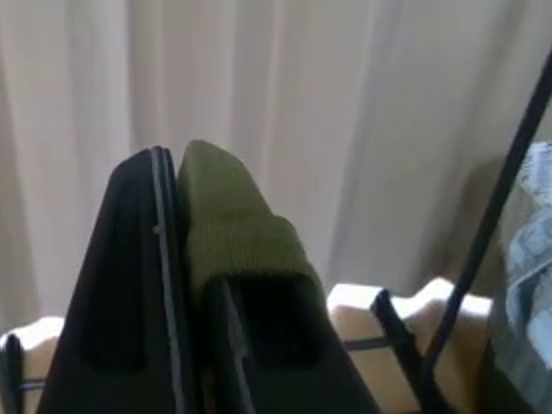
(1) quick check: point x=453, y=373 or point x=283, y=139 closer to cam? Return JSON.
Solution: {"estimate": "point x=283, y=139"}
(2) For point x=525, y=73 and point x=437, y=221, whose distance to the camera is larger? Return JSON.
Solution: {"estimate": "point x=437, y=221"}
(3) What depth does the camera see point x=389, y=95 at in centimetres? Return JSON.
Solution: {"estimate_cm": 109.4}
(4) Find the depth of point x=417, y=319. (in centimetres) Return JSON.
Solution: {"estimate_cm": 143.5}
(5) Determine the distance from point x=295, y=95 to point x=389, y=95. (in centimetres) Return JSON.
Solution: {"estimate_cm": 15.0}
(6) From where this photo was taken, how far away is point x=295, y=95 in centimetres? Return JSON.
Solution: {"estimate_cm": 105.3}
